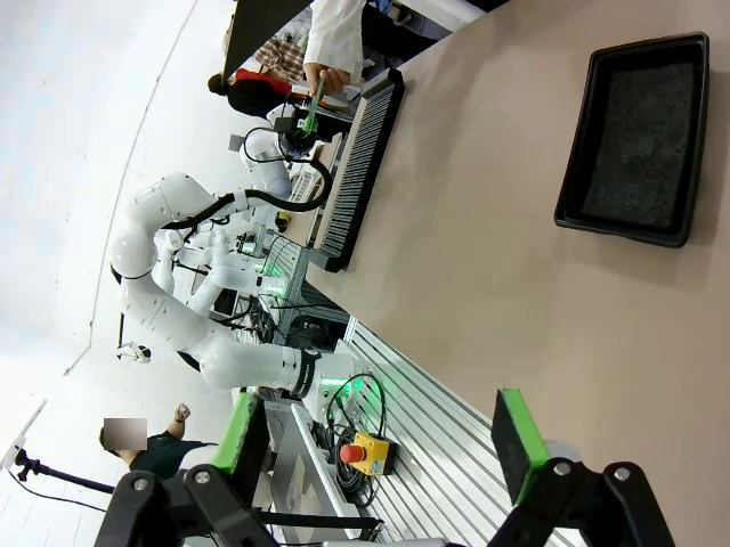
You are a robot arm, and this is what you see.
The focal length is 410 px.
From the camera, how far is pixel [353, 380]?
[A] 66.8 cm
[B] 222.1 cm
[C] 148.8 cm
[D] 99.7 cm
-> [D] 99.7 cm
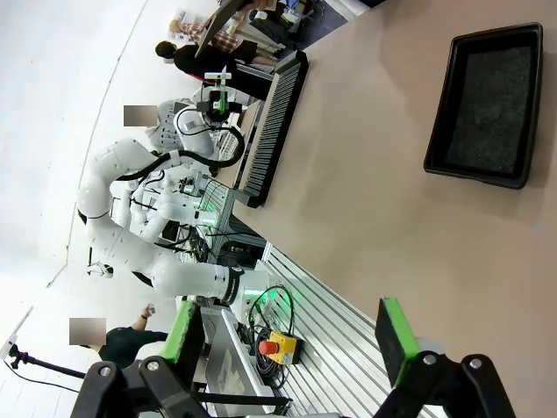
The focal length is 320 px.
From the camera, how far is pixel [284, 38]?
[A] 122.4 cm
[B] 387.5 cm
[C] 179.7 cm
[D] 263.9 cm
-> [B] 387.5 cm
